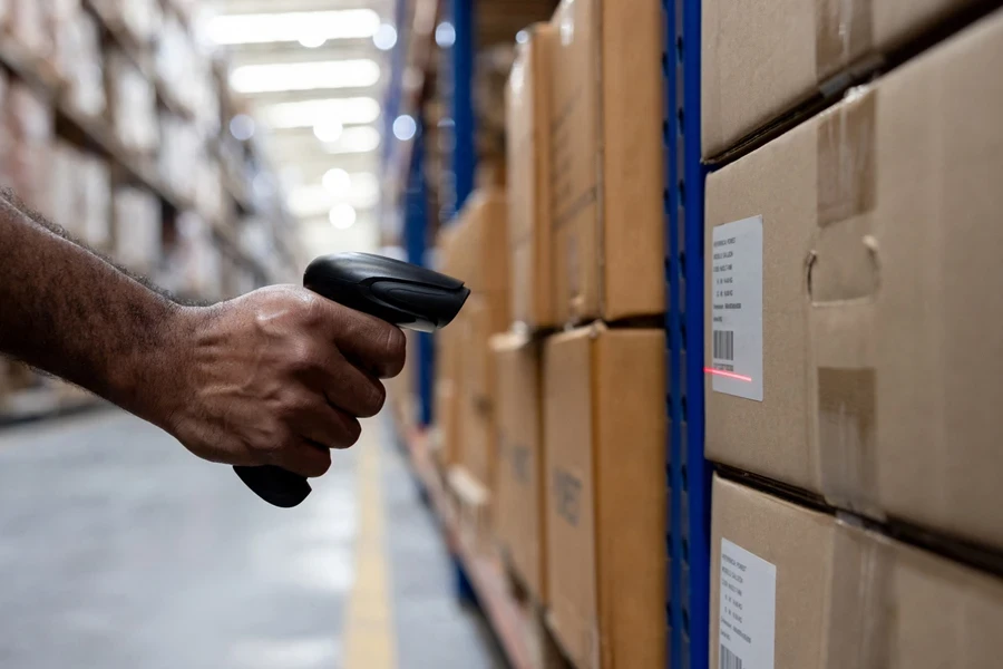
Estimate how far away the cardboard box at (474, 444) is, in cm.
259.2
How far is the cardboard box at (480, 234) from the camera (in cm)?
238.5
